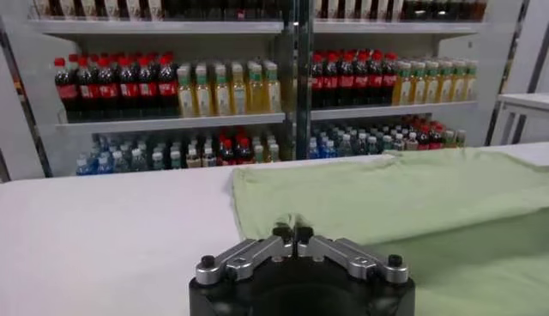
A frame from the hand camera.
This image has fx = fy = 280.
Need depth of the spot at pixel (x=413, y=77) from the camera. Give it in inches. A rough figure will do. It's about 51 in away.
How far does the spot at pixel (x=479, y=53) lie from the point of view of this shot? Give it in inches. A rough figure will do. It's 54 in away.
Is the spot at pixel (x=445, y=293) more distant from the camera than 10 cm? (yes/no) Yes
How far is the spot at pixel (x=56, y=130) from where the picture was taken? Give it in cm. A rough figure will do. Roughly 108 cm from the viewpoint.
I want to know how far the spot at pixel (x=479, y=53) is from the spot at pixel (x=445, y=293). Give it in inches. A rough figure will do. Estimated: 60 in.
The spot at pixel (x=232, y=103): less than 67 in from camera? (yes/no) Yes
